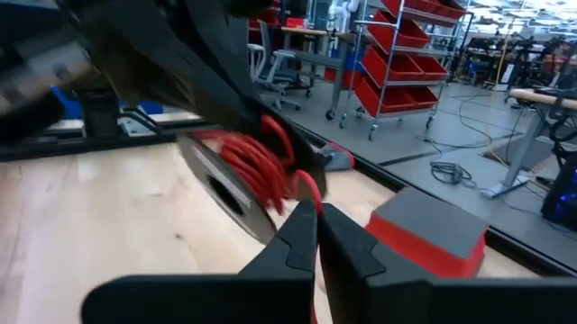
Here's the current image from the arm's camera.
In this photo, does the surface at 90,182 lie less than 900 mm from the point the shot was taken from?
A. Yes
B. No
A
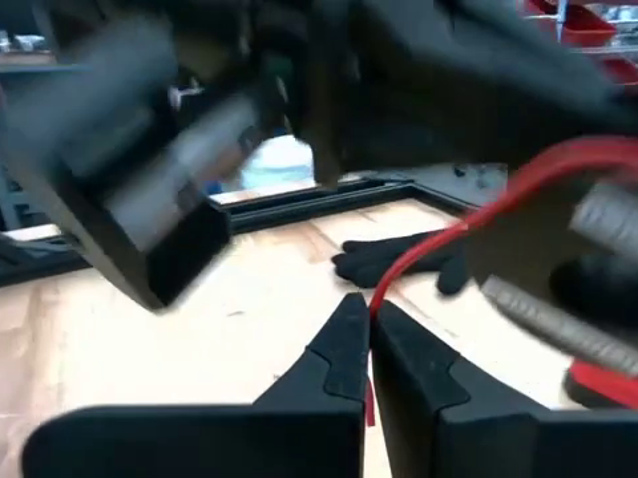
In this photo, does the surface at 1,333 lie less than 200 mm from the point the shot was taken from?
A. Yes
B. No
B
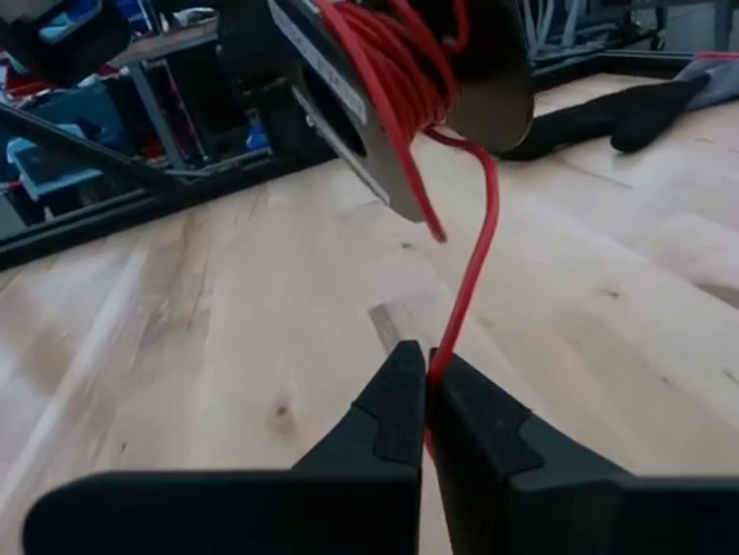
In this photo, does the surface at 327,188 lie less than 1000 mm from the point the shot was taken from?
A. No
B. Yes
B
